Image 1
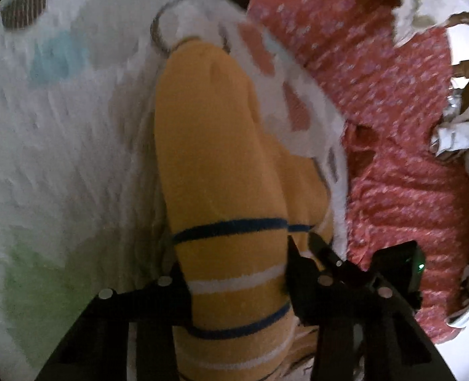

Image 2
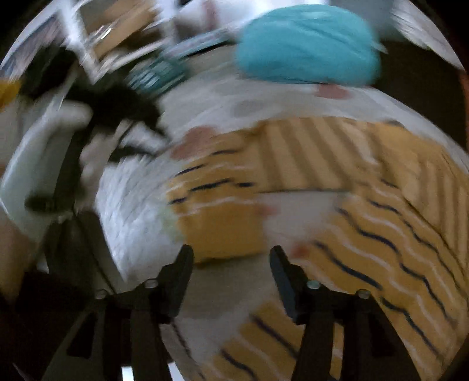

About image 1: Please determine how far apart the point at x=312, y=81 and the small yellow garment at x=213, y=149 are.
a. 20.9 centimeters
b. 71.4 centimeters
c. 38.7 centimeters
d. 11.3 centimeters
c.
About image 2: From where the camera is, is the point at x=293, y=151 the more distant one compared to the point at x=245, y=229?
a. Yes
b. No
a.
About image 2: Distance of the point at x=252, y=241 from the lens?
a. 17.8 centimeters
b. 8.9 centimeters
a.
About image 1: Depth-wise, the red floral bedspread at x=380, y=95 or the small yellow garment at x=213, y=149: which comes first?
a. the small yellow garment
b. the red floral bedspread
a.
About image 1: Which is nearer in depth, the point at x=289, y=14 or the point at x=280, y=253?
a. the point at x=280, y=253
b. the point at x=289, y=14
a.
